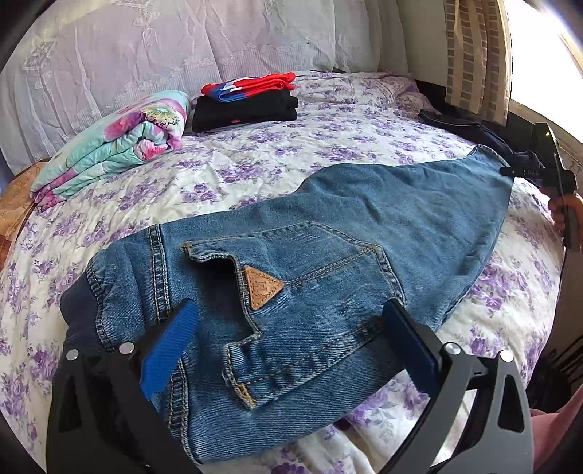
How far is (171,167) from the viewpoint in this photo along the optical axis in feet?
0.984

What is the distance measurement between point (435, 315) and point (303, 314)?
7.7cm

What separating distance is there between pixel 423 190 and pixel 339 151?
0.618 ft

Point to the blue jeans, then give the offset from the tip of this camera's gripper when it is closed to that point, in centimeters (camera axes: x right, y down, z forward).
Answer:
(364, 225), offset (5.3, -4.5, 2.2)

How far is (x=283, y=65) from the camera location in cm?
64.0

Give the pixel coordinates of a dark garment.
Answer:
(470,127)

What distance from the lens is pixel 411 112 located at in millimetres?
666

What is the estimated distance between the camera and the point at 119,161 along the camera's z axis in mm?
334

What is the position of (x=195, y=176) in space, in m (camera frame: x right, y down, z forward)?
(-0.129, -0.087, 0.278)

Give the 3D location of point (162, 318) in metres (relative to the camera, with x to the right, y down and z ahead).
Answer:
(-0.064, 0.039, 0.095)

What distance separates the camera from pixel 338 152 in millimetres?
342

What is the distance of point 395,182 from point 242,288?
0.174 metres

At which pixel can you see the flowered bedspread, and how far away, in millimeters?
(328, 145), 364 millimeters

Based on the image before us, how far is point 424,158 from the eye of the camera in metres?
0.331

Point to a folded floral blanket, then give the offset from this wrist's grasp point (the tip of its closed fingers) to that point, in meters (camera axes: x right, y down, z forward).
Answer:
[109,153], offset (-0.369, -0.213, 0.190)

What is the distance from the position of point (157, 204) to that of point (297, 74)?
72.6 cm

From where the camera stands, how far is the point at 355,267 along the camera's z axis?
124mm

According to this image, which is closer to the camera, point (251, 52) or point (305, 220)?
point (305, 220)

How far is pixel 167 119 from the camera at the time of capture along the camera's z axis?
13.51 inches

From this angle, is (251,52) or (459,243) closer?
(459,243)

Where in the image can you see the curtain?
(473, 54)
